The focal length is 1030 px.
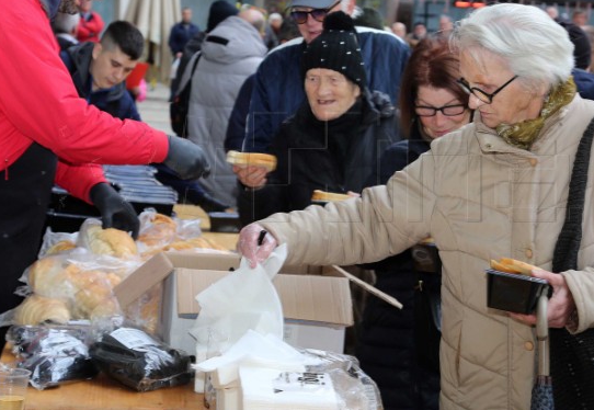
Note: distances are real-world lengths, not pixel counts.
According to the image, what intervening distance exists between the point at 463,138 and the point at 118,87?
278 centimetres

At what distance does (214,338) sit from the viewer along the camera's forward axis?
238 cm

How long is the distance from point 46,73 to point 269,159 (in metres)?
1.08

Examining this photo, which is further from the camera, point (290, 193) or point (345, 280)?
point (290, 193)

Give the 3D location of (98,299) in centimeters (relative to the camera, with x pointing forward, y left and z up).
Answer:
(284, 54, -26)

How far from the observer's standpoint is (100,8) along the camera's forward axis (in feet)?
73.1

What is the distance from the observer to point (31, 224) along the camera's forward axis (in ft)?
10.2

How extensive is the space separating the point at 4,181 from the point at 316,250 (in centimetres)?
97

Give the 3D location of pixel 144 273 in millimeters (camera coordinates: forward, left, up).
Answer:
(2702, 397, -177)

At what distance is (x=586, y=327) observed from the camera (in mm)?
2273

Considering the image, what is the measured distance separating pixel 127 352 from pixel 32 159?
0.78 meters

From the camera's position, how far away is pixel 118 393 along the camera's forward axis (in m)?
2.51

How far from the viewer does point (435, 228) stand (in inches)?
103

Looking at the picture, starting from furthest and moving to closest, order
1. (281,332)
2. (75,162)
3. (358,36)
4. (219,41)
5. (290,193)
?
(219,41), (358,36), (290,193), (75,162), (281,332)

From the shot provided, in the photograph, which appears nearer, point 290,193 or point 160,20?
point 290,193

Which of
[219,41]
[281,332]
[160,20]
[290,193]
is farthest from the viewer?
[160,20]

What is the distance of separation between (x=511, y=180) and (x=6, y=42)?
140 cm

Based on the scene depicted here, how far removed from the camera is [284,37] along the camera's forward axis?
8.79 m

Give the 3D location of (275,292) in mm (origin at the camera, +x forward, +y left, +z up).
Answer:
(2413, 49, -202)

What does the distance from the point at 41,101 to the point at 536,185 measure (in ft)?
4.35

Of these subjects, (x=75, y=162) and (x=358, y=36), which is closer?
(x=75, y=162)

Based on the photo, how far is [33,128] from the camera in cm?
284

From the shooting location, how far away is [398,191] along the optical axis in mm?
2718
